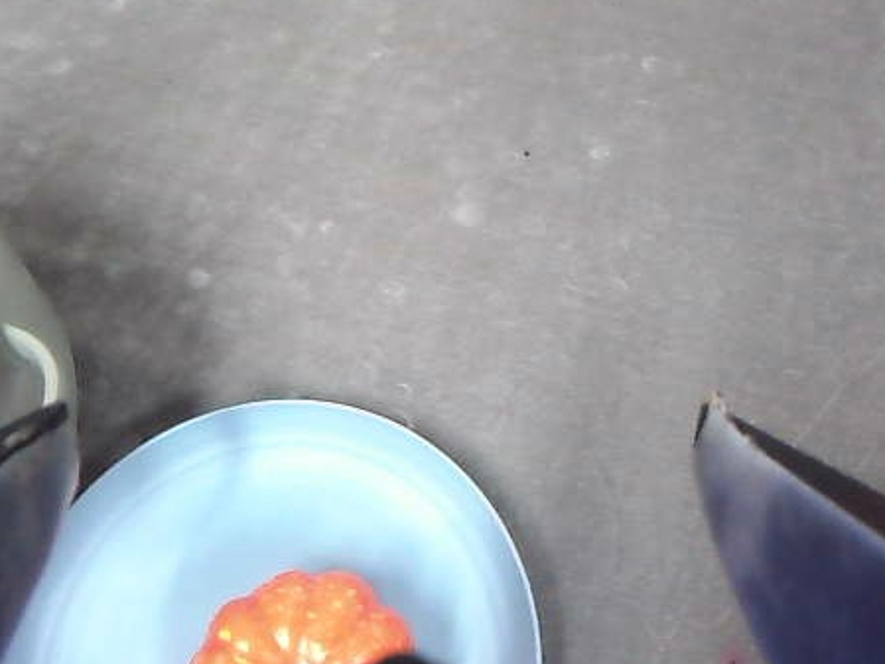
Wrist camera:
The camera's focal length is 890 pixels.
Query: How far apart sideways are the gripper tips and the blue plate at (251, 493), and in what direction in m? Count right as positive.
Result: -0.06
Query: How far forward, along the gripper's axis, is the blue plate from the tips of the jaws in m?
Result: 0.21
Query: wrist cam says up or down from the gripper axis for the blue plate?
Result: down
